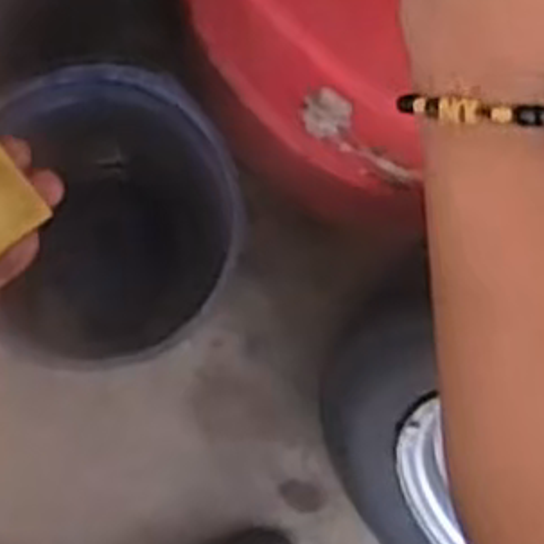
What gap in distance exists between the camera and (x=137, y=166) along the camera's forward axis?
1.34m

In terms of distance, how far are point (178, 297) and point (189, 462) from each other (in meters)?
0.18

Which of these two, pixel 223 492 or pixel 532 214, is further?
pixel 223 492

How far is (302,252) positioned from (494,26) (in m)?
1.05

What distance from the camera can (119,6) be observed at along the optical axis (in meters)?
1.45

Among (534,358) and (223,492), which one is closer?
(534,358)

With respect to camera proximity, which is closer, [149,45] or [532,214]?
[532,214]

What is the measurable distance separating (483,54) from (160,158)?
2.971 feet

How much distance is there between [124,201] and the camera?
53.36 inches

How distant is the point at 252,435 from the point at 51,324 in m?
0.25

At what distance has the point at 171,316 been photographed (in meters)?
1.38

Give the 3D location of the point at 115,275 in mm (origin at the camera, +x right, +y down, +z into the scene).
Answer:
(-168, 4, 1375)

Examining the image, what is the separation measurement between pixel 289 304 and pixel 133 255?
0.718 feet

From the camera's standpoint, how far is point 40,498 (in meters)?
1.40

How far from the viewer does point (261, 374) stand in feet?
4.56

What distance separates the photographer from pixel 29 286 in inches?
54.08

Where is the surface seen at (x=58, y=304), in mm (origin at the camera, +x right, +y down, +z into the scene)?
(-231, 35, 1380)

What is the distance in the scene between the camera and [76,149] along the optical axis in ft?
4.38

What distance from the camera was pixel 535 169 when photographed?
0.45 metres

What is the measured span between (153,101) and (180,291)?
28.7cm

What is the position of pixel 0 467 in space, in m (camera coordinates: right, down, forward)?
(-0.299, 0.215, 1.395)
